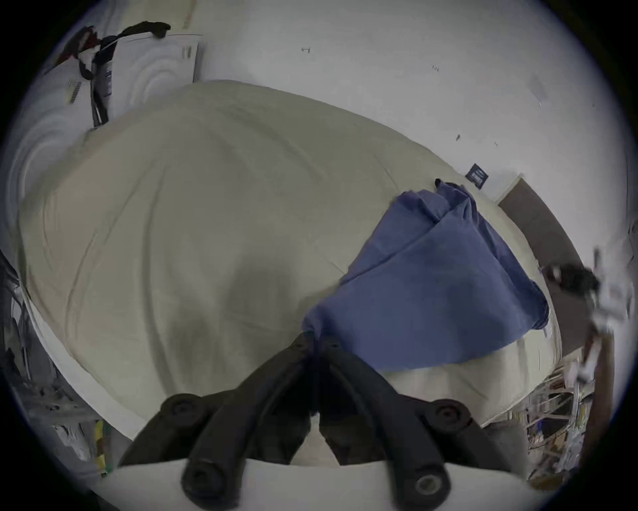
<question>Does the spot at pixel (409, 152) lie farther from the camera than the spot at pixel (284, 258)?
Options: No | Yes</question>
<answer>Yes</answer>
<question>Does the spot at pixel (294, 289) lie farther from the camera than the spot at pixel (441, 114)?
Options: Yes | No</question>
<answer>No</answer>
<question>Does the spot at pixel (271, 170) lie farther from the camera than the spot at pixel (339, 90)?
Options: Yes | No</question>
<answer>No</answer>
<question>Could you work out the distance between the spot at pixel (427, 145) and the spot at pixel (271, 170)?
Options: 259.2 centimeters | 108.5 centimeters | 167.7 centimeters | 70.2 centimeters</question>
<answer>108.5 centimeters</answer>
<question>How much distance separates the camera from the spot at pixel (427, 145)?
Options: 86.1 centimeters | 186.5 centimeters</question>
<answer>86.1 centimeters</answer>
